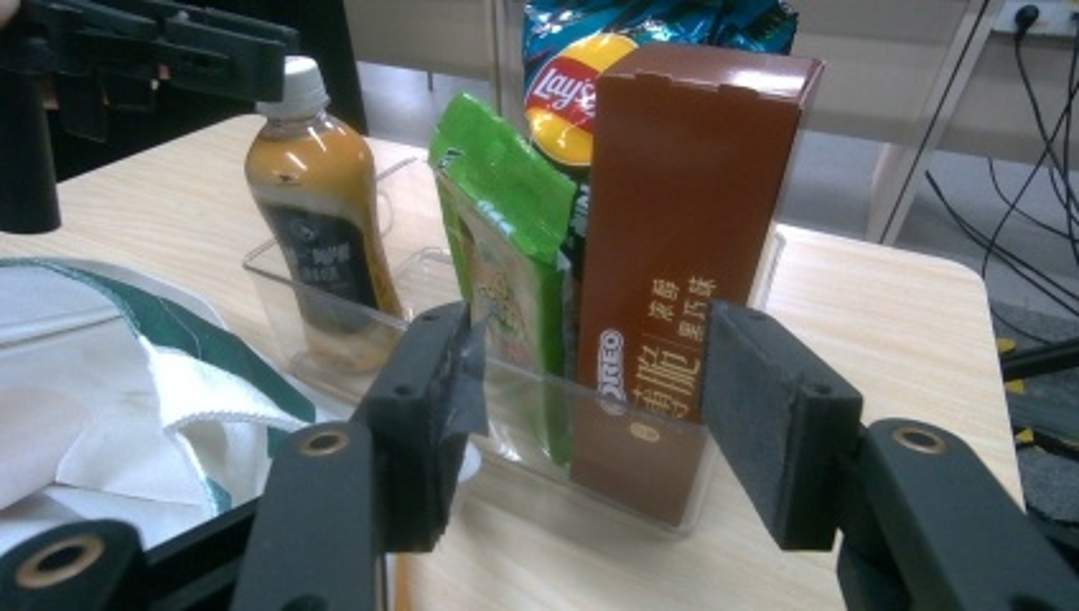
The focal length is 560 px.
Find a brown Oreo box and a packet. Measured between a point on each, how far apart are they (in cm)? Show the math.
Brown Oreo box: pixel (698, 105), depth ≈ 14.2 cm
Packet: pixel (505, 192), depth ≈ 20.3 cm
Offset across the image ≈ 5.4 cm
Depth offset = 20.3 - 14.2 = 6.1 cm
Straight-line distance = √(offset across the image² + depth offset²) = √(5.4² + 6.1²) = 8.1 cm
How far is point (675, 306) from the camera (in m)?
0.179
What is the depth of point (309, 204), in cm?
25.7
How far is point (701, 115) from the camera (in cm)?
14.3
